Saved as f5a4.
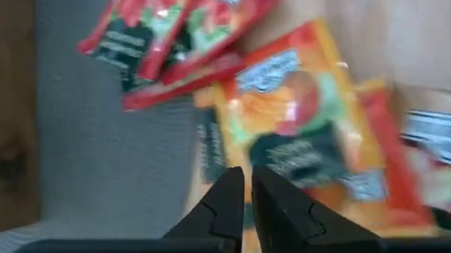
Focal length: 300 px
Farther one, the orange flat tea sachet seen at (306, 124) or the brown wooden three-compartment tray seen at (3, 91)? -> The brown wooden three-compartment tray.
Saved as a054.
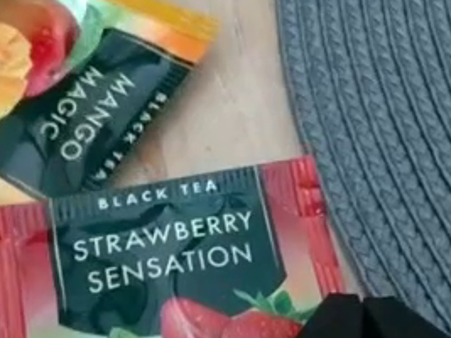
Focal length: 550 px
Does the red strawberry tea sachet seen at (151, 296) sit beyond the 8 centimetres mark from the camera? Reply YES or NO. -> YES.
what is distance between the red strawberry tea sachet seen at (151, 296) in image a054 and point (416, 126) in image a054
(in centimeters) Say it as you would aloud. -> Six centimetres.
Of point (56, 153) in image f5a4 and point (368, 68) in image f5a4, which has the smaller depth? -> Point (368, 68) in image f5a4.
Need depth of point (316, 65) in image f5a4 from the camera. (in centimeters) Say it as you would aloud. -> Fourteen centimetres.
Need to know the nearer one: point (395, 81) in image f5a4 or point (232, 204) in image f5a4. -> Point (232, 204) in image f5a4.
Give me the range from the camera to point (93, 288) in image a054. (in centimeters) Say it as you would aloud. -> Eleven centimetres.
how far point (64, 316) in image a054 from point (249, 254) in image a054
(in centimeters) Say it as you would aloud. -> Four centimetres.
